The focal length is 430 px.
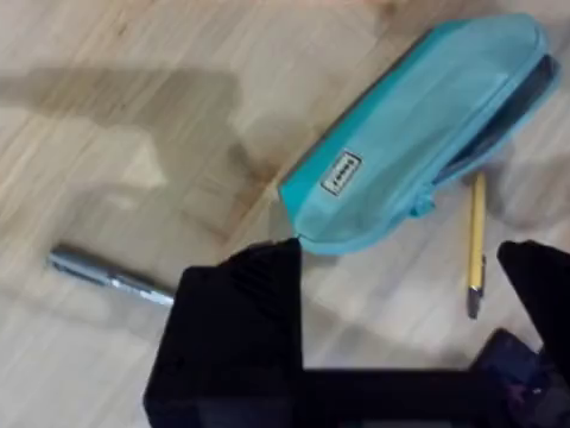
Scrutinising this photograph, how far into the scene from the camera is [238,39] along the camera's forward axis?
1.044 feet

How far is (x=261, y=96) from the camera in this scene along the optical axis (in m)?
0.33

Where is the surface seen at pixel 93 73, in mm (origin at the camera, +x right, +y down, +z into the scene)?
(-128, -94, 295)

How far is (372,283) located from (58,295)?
0.25 m

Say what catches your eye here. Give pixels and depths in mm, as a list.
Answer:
- bag [419, 131]: 293 mm

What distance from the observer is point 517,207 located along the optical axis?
1.383 feet

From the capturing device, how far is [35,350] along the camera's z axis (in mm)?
314

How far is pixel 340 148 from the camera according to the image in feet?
1.05

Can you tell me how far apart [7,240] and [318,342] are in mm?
250

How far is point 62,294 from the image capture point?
1.026ft

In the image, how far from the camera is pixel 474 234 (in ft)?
1.33

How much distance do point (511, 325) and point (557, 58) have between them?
27.0 centimetres

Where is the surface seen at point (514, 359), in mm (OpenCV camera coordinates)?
(241, 152, 441)

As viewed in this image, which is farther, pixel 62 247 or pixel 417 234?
pixel 417 234

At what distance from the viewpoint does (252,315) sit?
0.461 feet

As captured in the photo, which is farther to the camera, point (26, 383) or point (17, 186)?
point (26, 383)

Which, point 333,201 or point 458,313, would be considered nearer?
point 333,201

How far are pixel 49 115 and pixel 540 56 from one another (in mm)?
333
